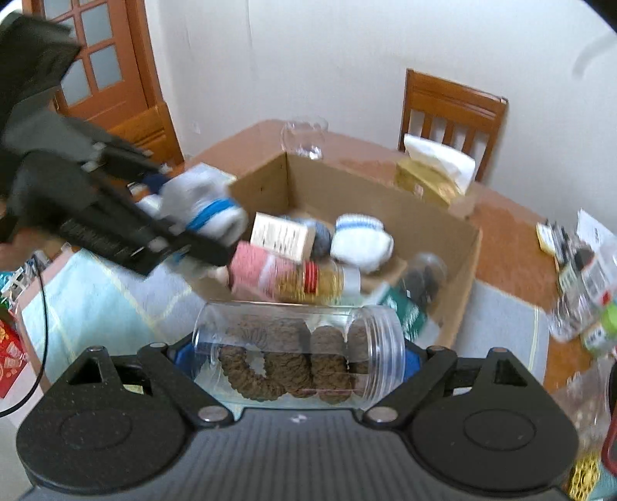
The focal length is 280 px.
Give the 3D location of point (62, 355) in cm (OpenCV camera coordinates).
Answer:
(-33.9, 13.3, 28.8)

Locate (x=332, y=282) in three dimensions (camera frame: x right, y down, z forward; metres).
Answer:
(0.035, 0.021, 0.296)

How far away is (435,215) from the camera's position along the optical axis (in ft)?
1.00

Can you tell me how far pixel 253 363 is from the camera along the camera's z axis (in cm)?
10.5

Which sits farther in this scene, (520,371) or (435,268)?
(435,268)

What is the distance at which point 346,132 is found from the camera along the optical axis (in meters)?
1.20

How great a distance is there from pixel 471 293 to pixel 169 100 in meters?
2.16

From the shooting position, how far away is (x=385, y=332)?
0.11m

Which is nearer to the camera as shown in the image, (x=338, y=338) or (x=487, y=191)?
(x=338, y=338)

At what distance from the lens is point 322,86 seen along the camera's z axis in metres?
1.10

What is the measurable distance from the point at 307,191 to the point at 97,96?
1.93 meters

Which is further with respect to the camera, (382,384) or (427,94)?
(427,94)

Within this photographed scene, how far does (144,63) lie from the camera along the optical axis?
134.8cm

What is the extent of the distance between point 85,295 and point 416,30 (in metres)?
1.23

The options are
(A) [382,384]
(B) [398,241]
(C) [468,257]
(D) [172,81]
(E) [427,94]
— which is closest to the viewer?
(A) [382,384]

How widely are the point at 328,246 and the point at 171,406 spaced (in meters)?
0.34

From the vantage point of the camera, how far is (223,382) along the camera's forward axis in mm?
104

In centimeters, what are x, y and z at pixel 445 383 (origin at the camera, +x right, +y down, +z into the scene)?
(4.5, 3.7, 7.3)

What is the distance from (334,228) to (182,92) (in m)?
1.79

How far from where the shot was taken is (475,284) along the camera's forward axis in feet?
1.16

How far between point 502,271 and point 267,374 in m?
0.43

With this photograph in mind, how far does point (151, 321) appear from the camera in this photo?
333mm

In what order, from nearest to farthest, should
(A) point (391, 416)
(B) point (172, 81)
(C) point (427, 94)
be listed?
(A) point (391, 416) < (C) point (427, 94) < (B) point (172, 81)
